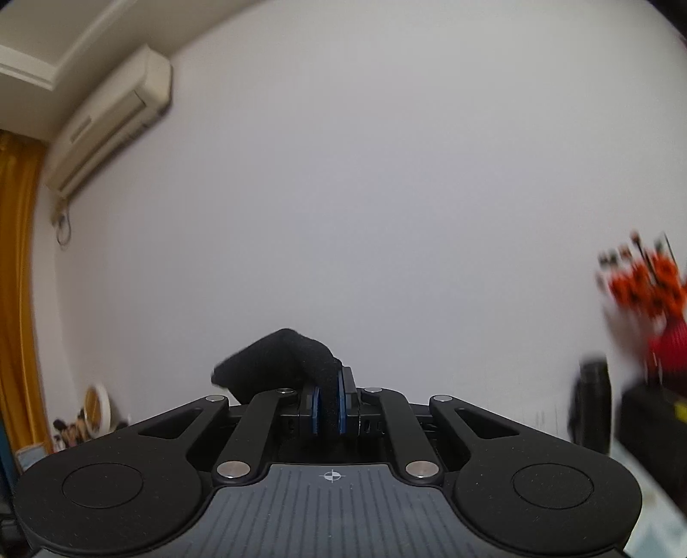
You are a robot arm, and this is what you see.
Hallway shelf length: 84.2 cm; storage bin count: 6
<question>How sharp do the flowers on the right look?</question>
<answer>Blurry and out of focus</answer>
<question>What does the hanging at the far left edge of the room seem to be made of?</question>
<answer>It seems to be made of yellow-gold fabric, like a curtain.</answer>
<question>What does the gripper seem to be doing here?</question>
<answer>Holding up some black fabric</answer>
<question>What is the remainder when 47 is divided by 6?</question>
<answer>The remainder is 5, because 6 times 7 is 42.</answer>
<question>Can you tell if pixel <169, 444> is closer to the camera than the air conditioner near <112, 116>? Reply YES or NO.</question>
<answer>YES</answer>
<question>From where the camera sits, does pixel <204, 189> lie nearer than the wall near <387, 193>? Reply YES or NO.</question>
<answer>NO</answer>
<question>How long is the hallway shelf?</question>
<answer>84.2 cm</answer>
